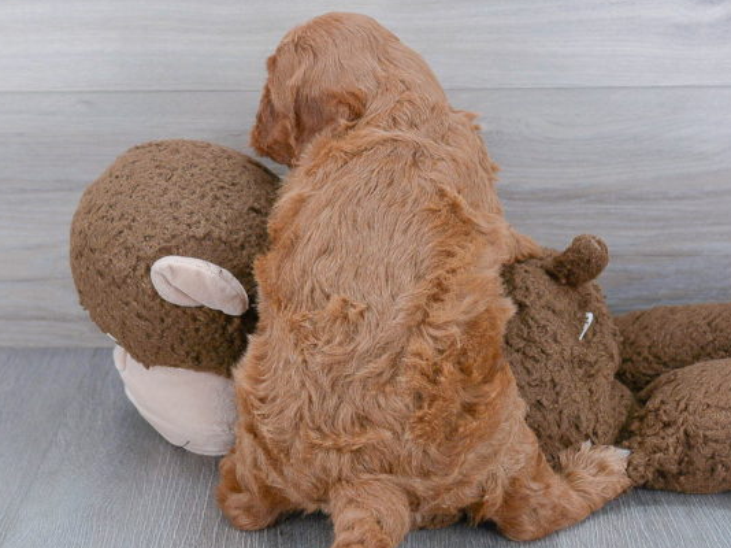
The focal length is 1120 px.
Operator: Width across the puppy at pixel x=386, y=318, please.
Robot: 0.121 m
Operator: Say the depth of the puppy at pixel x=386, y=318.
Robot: 0.502 m
